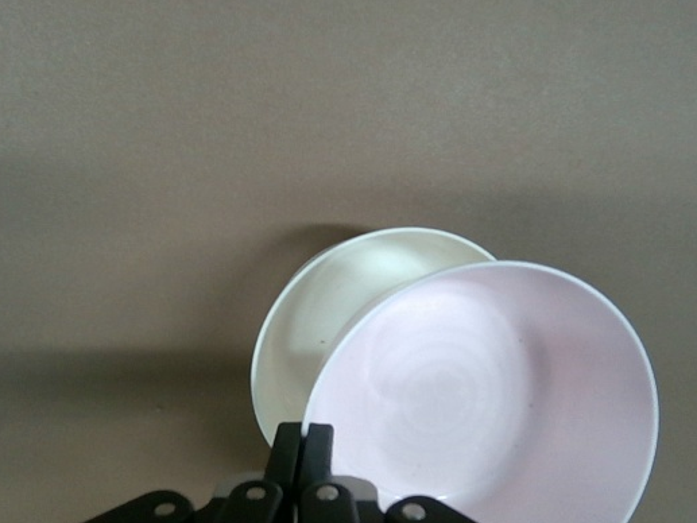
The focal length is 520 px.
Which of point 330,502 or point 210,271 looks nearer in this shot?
point 330,502

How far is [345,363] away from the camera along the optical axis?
0.613ft

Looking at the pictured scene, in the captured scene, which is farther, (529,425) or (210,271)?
(210,271)

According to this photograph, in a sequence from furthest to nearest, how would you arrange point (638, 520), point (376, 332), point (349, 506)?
1. point (638, 520)
2. point (376, 332)
3. point (349, 506)

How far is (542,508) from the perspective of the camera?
18.6 cm

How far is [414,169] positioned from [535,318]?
0.282ft

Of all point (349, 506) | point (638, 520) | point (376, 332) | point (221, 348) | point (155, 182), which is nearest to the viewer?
point (349, 506)

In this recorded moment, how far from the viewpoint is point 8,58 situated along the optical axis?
0.191 metres

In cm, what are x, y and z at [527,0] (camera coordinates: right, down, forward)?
(7.7, -11.2, 22.9)

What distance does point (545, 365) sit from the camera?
0.193 metres

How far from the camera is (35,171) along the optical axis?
0.657 feet

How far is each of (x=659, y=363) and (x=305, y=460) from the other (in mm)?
235

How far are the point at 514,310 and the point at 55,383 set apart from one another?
0.190 metres

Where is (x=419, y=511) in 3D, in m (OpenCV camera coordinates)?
(0.015, 0.053, 0.110)

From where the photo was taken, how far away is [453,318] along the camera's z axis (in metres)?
0.192

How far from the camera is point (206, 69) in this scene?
206 mm

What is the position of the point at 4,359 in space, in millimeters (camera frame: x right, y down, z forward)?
(-143, 41, 212)

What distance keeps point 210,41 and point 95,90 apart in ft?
0.159

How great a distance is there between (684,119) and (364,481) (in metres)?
0.239

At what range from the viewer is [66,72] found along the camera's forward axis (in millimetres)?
196

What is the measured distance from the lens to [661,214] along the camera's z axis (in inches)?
10.50

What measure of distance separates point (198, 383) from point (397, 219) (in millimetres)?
116
